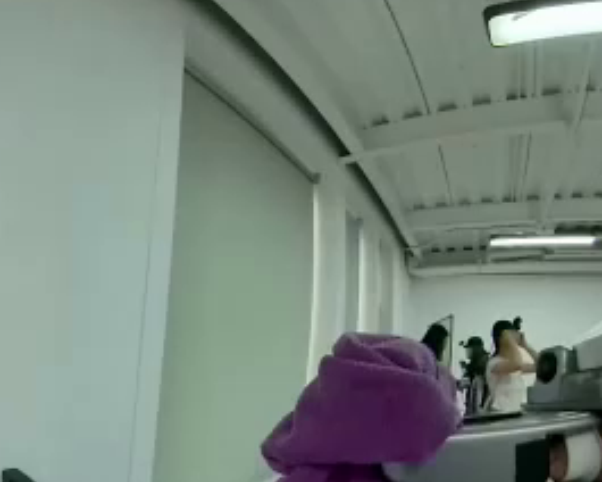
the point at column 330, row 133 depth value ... 111.6 in
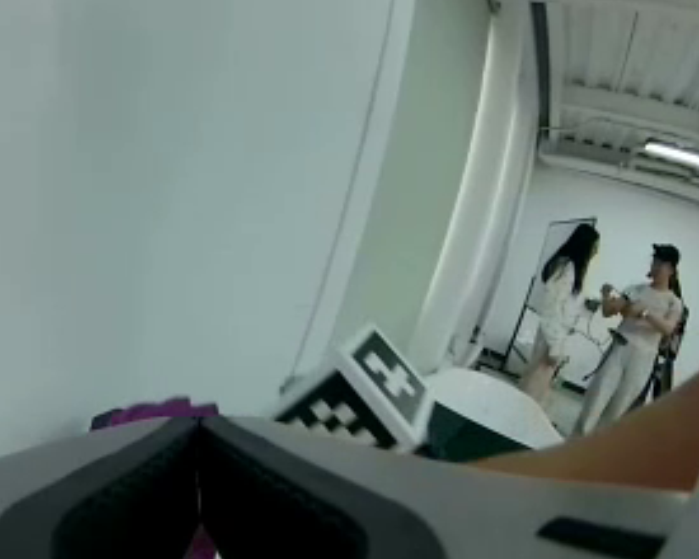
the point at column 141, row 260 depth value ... 12.4 in
